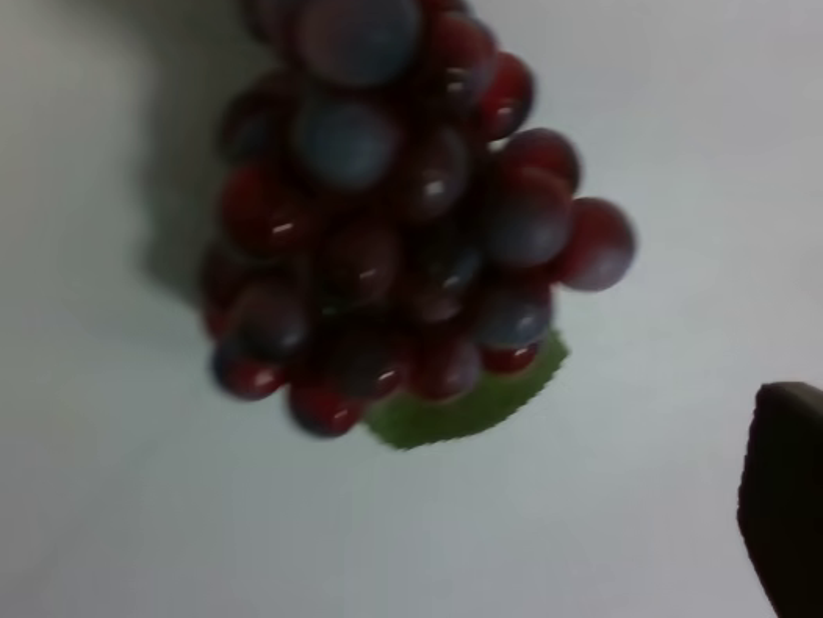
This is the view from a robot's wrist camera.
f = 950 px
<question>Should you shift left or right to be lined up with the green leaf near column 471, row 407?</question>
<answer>right</answer>
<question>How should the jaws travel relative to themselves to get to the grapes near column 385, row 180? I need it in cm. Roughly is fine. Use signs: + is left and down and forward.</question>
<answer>(-1, -1, 6)</answer>
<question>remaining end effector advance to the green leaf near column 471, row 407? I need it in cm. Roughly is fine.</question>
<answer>10</answer>
